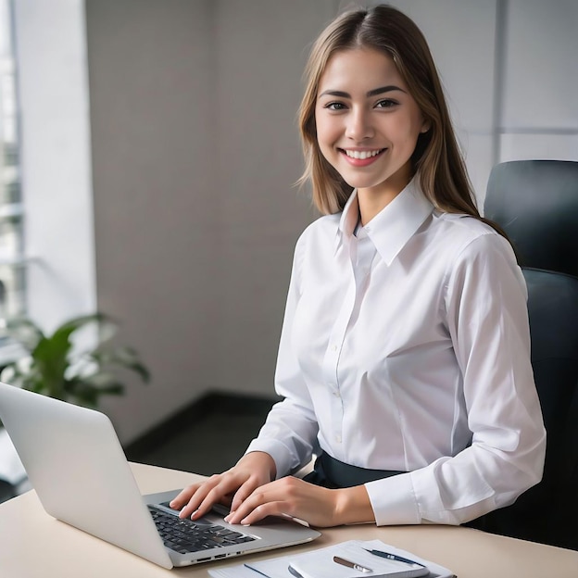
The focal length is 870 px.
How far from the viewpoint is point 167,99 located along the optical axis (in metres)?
3.66

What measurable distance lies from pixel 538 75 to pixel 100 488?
1.70 meters

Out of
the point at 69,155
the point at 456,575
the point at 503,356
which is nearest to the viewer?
the point at 456,575

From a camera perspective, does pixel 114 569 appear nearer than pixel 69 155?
Yes

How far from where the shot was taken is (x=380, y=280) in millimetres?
1406

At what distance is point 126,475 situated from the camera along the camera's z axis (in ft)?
3.44

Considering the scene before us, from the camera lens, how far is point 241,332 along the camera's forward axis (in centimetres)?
426

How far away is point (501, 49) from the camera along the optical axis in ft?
7.86

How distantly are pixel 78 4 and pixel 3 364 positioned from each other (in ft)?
4.27

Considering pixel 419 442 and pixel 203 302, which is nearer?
pixel 419 442

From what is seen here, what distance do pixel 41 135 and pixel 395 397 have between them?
7.56 ft

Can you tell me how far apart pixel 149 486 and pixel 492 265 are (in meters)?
0.63

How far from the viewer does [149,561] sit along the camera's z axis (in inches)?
43.5

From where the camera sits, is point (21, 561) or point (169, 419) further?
point (169, 419)

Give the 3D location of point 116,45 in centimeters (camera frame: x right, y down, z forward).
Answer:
(-66, -93, 331)

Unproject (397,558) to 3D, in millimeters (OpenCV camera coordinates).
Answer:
(133, 329, 1064)

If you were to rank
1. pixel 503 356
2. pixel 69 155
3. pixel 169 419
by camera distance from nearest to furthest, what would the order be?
1. pixel 503 356
2. pixel 69 155
3. pixel 169 419

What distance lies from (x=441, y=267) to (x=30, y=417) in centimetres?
64

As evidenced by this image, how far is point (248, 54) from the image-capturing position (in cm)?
399

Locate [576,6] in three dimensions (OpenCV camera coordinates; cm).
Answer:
(75, -73, 226)

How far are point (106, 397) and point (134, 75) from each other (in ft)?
4.17

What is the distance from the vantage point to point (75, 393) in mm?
3002

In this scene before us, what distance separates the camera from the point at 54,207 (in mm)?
3270
